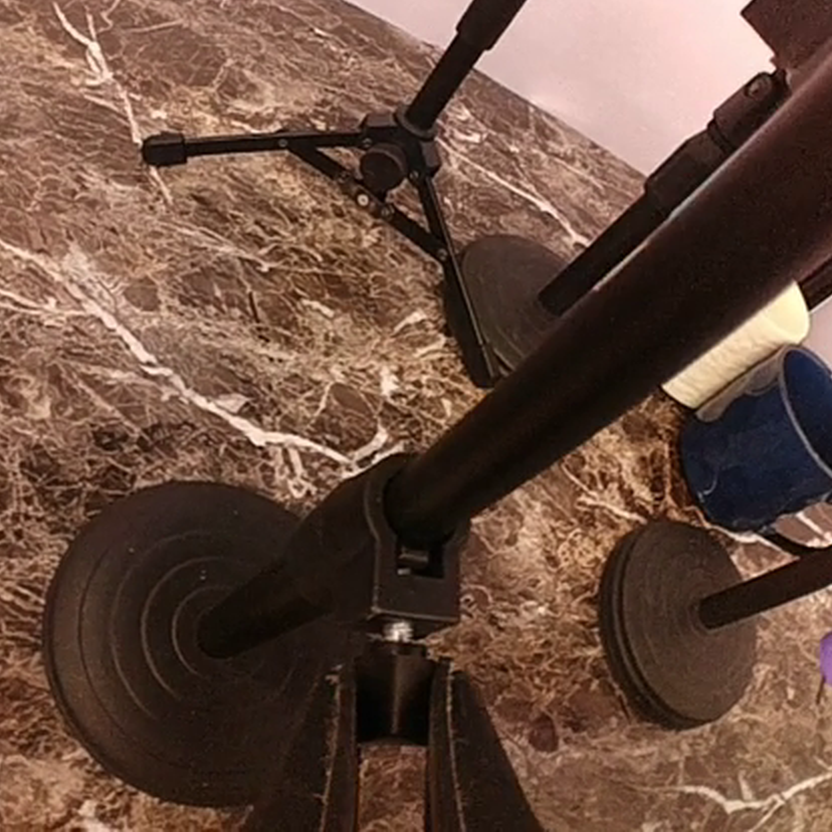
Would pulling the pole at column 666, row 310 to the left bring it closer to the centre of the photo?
yes
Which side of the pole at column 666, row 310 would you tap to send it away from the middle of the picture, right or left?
left
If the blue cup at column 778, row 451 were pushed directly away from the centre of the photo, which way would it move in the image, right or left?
right
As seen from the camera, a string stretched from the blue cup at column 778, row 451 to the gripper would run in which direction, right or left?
left
